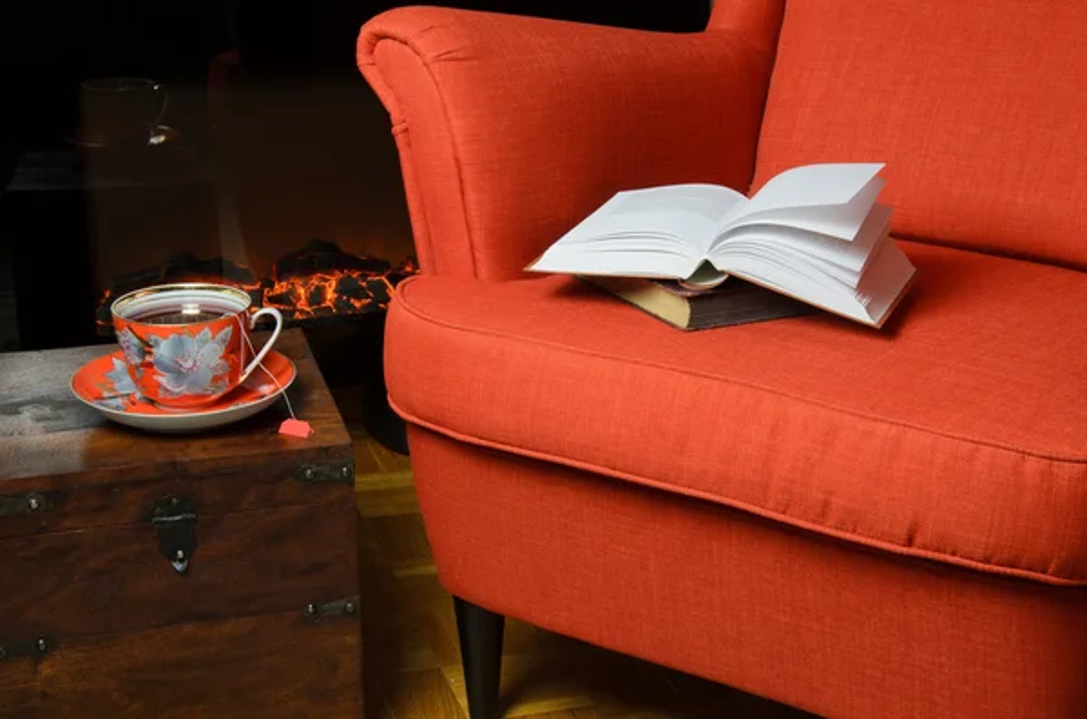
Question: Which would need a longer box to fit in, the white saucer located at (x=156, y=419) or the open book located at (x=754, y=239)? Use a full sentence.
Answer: Taking the white saucer located at (x=156, y=419) and the open book located at (x=754, y=239) at their real sizes, the bigger is the open book.

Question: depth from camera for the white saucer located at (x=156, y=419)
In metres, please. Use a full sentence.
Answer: The depth of the white saucer located at (x=156, y=419) is 1.43 metres.

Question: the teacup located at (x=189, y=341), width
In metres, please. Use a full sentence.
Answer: A gripper closing on the teacup located at (x=189, y=341) needs an opening of about 0.08 metres.

